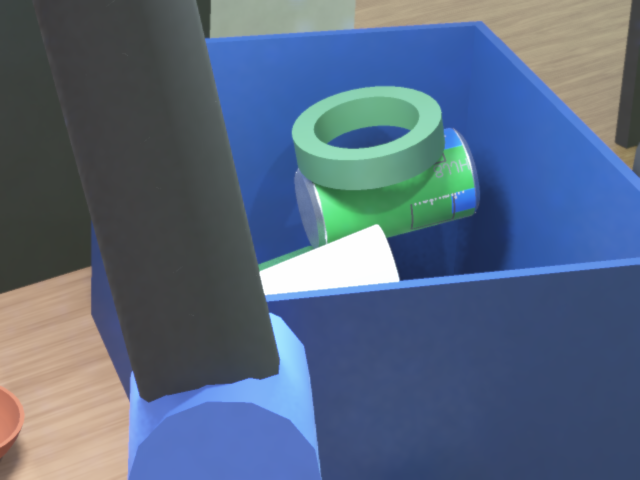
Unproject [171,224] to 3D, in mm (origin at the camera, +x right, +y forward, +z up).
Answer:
(-73, 1090, 8)

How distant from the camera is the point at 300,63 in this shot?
1638 millimetres

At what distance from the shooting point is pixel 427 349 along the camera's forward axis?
1304 mm

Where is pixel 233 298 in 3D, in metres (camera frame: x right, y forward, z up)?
(-0.044, 1.120, -0.030)

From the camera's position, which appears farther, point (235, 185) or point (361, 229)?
point (361, 229)

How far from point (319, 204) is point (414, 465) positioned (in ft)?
0.918

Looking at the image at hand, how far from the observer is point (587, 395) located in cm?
135.5

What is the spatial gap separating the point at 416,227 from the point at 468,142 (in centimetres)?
13.5

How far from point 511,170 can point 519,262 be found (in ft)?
0.222

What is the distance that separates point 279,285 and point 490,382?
15.1cm

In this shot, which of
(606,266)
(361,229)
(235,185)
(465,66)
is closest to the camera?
(235,185)

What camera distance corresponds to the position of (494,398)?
4.380 feet

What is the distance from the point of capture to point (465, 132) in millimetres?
1706

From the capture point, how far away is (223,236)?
1.106m

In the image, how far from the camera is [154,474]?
1.135 meters

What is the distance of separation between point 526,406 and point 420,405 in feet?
0.229

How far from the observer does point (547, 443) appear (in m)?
1.362

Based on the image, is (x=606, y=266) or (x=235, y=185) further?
(x=606, y=266)

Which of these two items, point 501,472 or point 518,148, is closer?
point 501,472

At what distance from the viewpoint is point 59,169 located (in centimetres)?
200.5

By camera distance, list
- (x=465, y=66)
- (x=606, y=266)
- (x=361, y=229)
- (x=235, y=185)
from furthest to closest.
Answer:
(x=465, y=66), (x=361, y=229), (x=606, y=266), (x=235, y=185)

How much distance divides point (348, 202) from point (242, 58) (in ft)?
0.471

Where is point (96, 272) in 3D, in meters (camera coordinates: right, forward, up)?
(-0.167, 1.653, -0.024)
